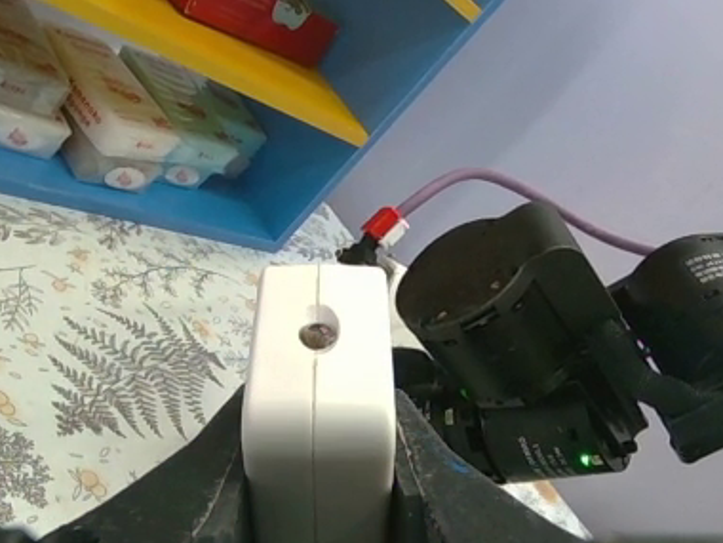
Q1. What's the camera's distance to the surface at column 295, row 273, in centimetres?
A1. approximately 11.0cm

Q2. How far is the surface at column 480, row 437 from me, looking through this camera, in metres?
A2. approximately 0.317m

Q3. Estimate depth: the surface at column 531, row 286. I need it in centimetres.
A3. approximately 26.7cm

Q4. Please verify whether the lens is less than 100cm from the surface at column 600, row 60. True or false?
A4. true

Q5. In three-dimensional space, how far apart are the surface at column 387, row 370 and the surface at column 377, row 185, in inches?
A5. approximately 33.1in

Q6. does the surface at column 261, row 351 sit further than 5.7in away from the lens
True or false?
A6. false

